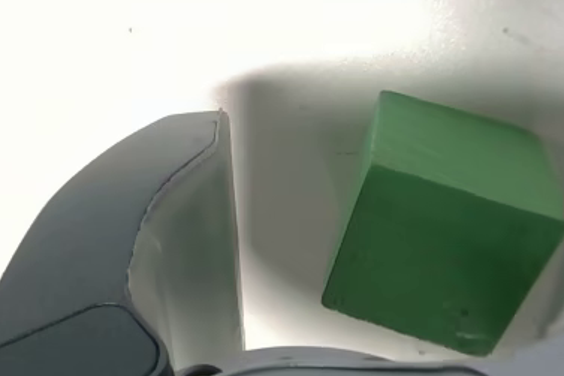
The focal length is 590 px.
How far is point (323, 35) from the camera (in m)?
0.14
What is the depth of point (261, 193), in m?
0.17
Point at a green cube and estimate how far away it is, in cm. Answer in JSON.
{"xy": [455, 226], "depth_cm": 11.7}
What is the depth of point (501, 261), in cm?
11.8
